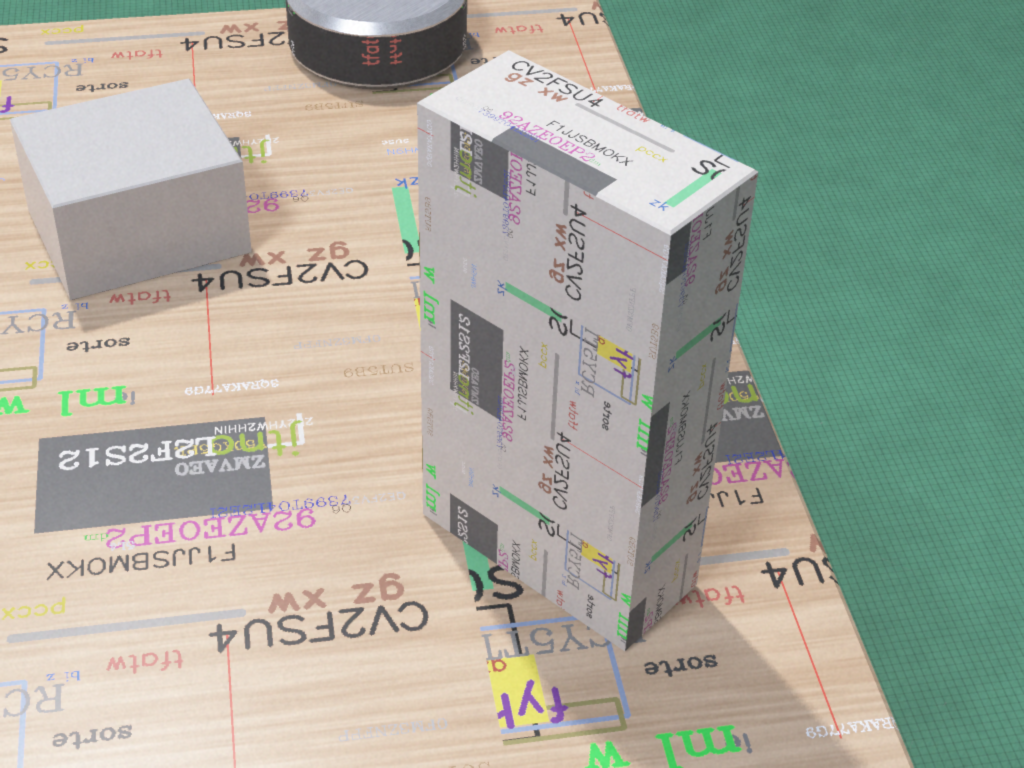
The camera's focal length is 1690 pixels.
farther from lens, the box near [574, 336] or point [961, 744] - point [961, 744]
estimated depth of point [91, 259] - 65.7 centimetres
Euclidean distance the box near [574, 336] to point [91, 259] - 25.7 centimetres
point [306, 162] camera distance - 74.0 centimetres
